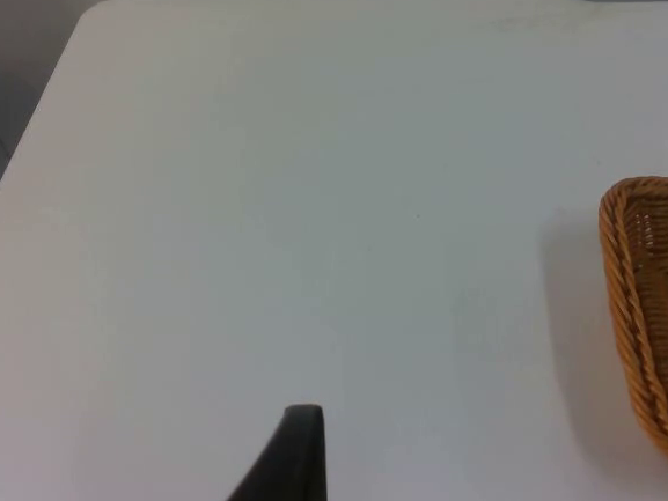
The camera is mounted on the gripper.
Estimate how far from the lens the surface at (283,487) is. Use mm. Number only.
120

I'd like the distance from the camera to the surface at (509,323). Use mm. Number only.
480

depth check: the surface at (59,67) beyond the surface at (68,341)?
Yep.

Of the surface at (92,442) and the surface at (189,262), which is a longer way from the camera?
surface at (189,262)

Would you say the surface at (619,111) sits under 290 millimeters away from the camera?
Nope.

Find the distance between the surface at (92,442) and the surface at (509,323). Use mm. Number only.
278

